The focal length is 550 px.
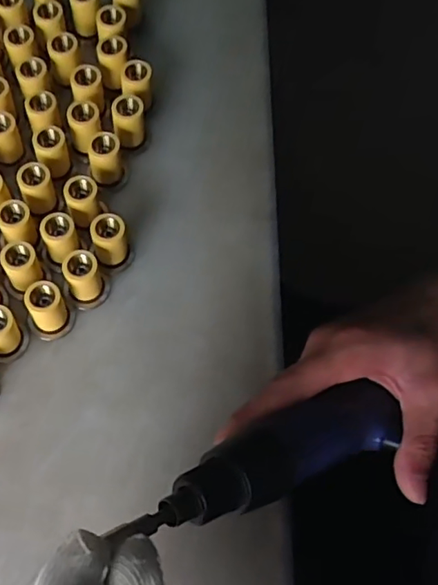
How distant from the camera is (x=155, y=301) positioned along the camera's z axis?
367mm

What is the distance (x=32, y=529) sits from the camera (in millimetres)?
280

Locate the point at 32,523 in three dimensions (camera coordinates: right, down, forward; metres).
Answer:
(-0.104, 0.130, 0.282)

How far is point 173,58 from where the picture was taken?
0.460m

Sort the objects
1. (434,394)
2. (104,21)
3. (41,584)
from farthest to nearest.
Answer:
(104,21), (434,394), (41,584)

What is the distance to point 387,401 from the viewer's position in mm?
310

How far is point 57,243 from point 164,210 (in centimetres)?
8.5

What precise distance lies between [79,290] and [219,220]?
0.383 feet

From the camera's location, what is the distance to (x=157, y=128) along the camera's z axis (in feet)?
1.398

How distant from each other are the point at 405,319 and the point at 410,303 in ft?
0.065

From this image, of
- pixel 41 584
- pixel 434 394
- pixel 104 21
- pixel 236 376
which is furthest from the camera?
pixel 104 21

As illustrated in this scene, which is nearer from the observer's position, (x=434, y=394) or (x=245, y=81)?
(x=434, y=394)

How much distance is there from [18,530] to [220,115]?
0.334m

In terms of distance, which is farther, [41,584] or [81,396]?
[81,396]

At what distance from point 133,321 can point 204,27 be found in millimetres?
280

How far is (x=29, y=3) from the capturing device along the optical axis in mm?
458

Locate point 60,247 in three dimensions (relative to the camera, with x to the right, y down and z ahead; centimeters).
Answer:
(-10.3, -2.8, 35.0)

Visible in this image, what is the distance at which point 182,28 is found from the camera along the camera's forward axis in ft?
1.597

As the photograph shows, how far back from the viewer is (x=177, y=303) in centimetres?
36.9

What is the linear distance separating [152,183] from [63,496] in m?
0.227

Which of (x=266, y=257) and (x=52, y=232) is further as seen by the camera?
(x=266, y=257)

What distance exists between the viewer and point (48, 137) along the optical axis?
38.5 cm

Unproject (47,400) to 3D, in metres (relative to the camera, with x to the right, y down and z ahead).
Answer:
(-0.107, 0.067, 0.323)
